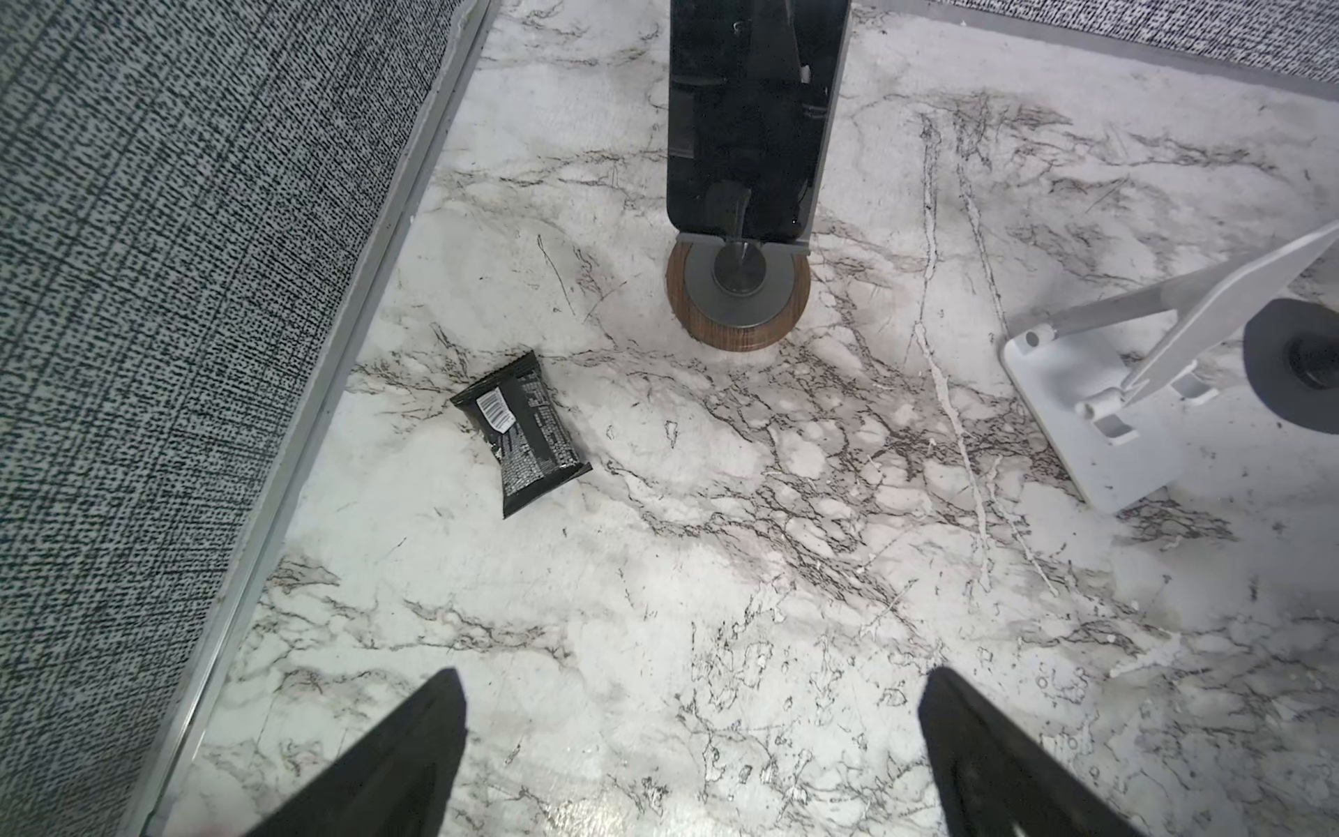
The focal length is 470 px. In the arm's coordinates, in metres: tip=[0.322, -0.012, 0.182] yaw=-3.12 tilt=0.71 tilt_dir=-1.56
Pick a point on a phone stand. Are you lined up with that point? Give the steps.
Phone stand: pixel (740, 297)
Spot straight below the gripper: (682, 605)
Gap right in the image ≈ 0.038 m
Gap up in the image ≈ 0.174 m
Image right, in the arm's axes = (cos(yaw), sin(yaw)) = (cos(-3.12), sin(-3.12)) = (-1.000, -0.022)
Image up, in the arm's axes = (-sin(yaw), cos(yaw)) = (0.022, -1.000)
Move = gap right × image right + gap up × image up = 0.038 × (-1.000, -0.022) + 0.174 × (0.022, -1.000) = (-0.034, -0.175) m
Goal = tip + move = (0.322, -0.012) + (-0.034, -0.175) = (0.288, -0.187) m
Length of the move = √((-0.034)² + (-0.175)²) = 0.178 m
Lined up (within 0.02 m)? 0.178 ≥ 0.02, so no
